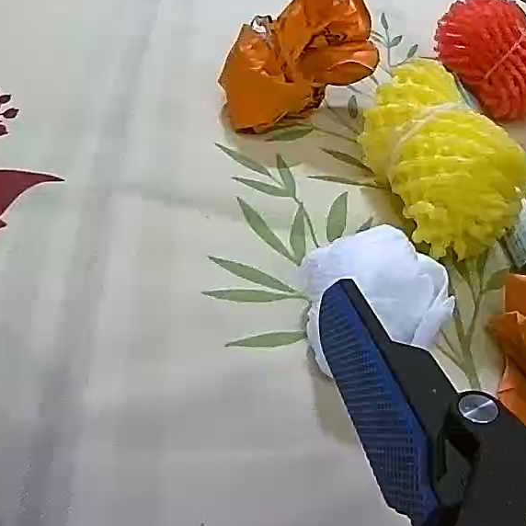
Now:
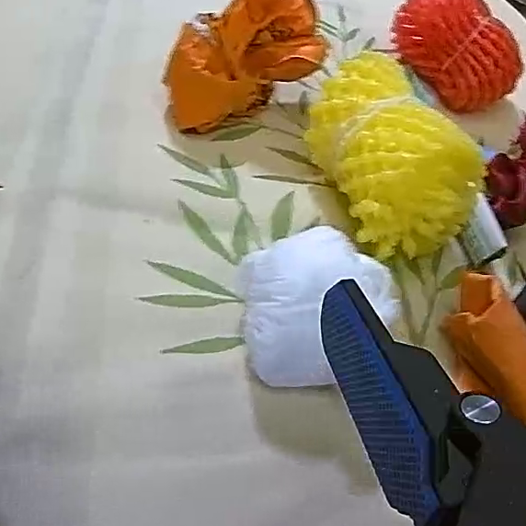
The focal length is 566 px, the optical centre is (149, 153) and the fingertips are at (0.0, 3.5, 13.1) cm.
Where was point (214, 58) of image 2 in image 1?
[272, 60]
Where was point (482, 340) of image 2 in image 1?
out of view
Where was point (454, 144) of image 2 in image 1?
[505, 151]
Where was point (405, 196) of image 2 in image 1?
[459, 199]
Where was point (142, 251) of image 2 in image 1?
[205, 247]
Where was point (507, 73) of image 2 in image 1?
out of view
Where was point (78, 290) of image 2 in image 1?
[143, 284]
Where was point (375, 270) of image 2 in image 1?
[434, 269]
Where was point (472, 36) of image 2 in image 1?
[514, 46]
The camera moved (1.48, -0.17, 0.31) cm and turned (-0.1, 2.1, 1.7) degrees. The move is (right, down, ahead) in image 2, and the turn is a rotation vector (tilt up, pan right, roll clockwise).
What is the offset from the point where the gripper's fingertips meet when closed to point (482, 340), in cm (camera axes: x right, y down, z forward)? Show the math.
Match in image 1: out of view, so can't triangulate
Depth ≈ 13.0 cm
Right of the camera ≈ 9.2 cm
Down from the camera ≈ 5.2 cm
Offset = (right, down, depth) - fingertips = (9.2, 5.2, 13.0) - (0.0, 3.5, 13.1) = (9.2, 1.7, -0.1) cm
If I closed now, would that point be between the fingertips? no
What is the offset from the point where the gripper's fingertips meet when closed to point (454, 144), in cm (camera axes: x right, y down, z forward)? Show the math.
Match in image 1: (505, 151)
Lens distortion: too large to triangulate
Depth ≈ 16.2 cm
Right of the camera ≈ 9.8 cm
Down from the camera ≈ -0.3 cm
Offset = (right, down, depth) - fingertips = (9.8, -0.3, 16.2) - (0.0, 3.5, 13.1) = (9.8, -3.8, 3.1) cm
If I closed now, would that point be between the fingertips? no
